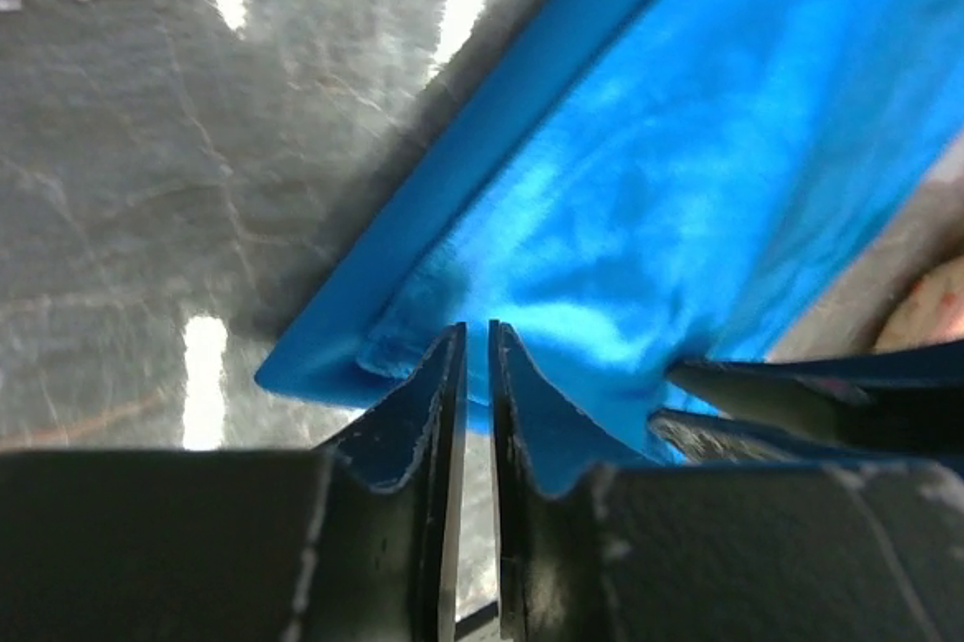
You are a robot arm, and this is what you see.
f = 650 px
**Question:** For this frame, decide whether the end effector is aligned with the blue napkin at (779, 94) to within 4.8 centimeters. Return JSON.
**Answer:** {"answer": false}

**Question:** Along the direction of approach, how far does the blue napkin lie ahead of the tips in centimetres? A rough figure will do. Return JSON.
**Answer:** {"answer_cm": 7}

